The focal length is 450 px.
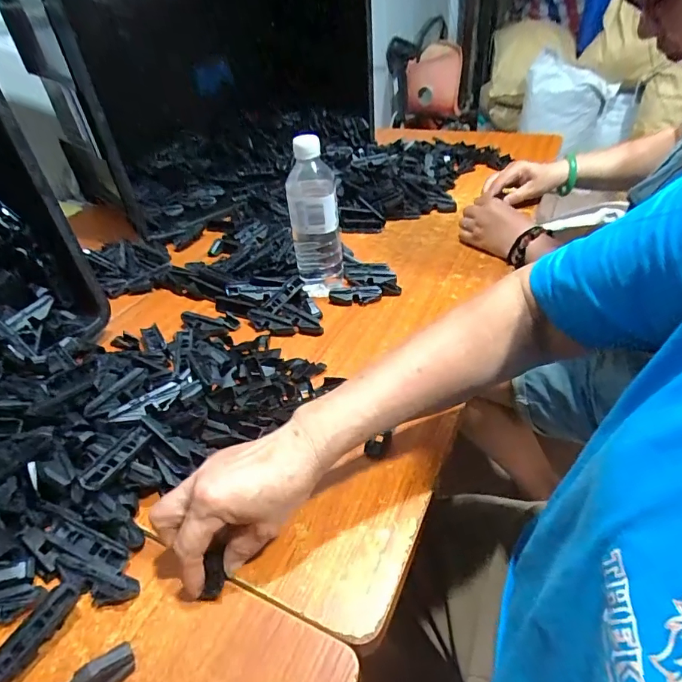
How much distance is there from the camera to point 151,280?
27.92 inches

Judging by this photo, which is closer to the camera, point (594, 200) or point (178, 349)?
point (178, 349)

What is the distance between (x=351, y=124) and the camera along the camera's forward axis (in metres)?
1.093

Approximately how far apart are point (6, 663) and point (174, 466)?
16.9 centimetres

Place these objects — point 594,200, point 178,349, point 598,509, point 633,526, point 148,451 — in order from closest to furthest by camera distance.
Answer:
1. point 633,526
2. point 598,509
3. point 148,451
4. point 178,349
5. point 594,200

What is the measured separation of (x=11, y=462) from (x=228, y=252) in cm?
46.8

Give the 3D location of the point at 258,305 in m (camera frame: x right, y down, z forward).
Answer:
(-0.115, -0.050, 0.628)

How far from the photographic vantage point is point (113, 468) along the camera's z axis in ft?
1.267

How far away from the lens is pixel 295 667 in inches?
12.03

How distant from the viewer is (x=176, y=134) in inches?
43.22

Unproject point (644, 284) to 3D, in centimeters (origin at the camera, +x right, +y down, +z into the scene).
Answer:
(18.1, -3.4, 26.7)

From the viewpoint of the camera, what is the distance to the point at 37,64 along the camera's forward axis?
0.827m

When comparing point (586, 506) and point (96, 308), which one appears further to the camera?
point (96, 308)

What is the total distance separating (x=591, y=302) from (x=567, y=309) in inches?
0.77

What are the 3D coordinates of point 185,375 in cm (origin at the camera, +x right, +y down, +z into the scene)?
(-18.0, 4.0, 51.8)

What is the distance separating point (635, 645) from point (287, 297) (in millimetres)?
516

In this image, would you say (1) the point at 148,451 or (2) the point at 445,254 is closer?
(1) the point at 148,451

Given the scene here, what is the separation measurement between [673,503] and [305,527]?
10.50 inches

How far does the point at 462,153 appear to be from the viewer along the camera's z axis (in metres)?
1.063

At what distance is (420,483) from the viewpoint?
0.407m

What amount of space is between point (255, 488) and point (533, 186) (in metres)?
0.767

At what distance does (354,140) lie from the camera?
1106 millimetres

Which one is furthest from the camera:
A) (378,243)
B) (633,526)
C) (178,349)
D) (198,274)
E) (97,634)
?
(378,243)
